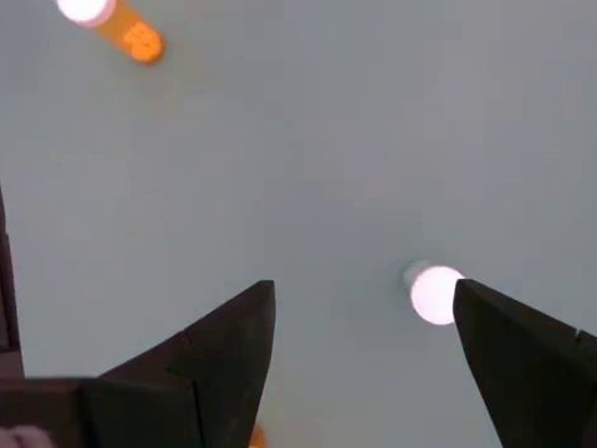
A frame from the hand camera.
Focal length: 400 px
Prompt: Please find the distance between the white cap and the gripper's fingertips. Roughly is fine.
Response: 78 millimeters, roughly.

